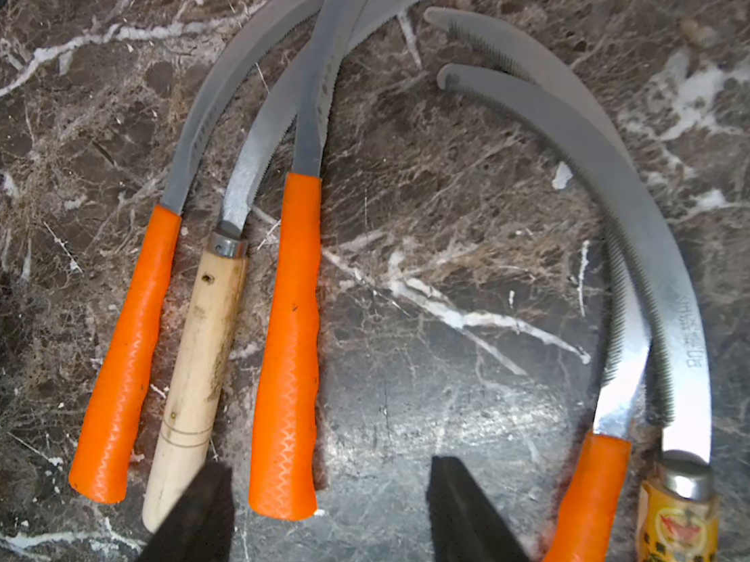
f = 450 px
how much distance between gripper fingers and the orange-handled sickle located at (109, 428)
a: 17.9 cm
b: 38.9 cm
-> a
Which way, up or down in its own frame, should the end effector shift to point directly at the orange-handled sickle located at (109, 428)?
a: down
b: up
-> a
